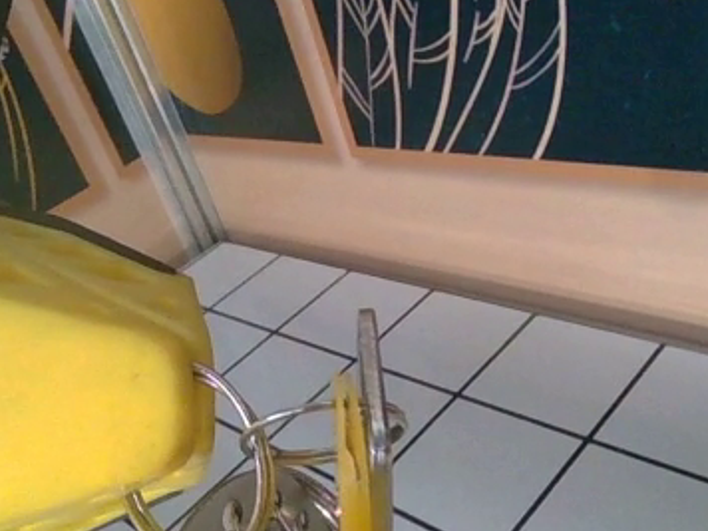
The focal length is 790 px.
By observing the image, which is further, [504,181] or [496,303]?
[496,303]

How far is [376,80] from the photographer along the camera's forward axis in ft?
2.016

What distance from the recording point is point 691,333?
1.726 feet

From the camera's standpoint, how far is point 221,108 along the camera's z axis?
776 mm

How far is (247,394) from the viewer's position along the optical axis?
1.992ft

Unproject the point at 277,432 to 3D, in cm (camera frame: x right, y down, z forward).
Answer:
(-5.5, 12.0, 55.6)

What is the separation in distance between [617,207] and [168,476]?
1.578 feet

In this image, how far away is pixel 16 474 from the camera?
84 mm

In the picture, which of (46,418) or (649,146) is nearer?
(46,418)

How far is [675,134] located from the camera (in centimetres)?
46.9

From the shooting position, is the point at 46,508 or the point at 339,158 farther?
the point at 339,158

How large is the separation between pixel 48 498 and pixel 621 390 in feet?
1.507

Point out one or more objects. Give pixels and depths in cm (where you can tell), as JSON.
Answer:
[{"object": "keyring", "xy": [243, 506]}, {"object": "thin grey metal blade", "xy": [372, 390]}, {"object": "yellow key", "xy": [351, 484], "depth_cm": 6.9}]

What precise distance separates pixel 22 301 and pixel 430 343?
0.522 metres

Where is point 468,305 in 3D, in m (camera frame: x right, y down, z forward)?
(0.090, 0.032, 0.622)

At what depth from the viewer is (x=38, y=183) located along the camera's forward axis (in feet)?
2.568

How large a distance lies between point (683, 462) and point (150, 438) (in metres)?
0.412

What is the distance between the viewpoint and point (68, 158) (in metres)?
0.799
